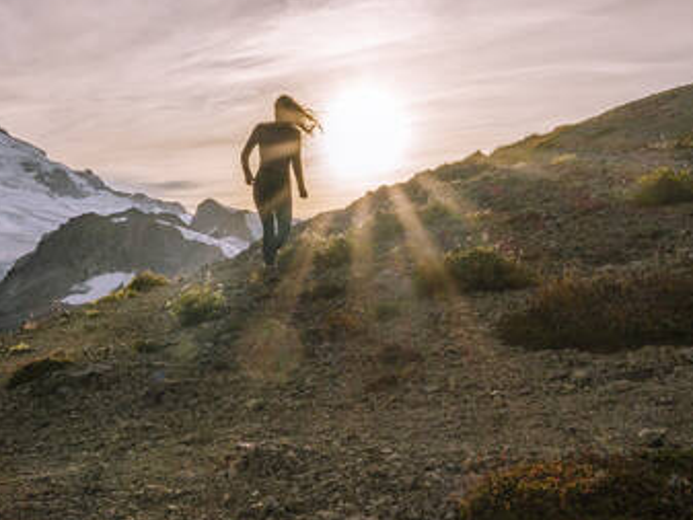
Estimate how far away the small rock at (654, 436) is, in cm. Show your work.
Opposite edges: (637, 437), (667, 437)
Real size ≈ 24.6 cm
Apparent size = 667 - 637 = 30 px
Focal length ≈ 560 px
Depth = focal length · real size / apparent size = 560 · 24.6 / 30 = 459.2 cm
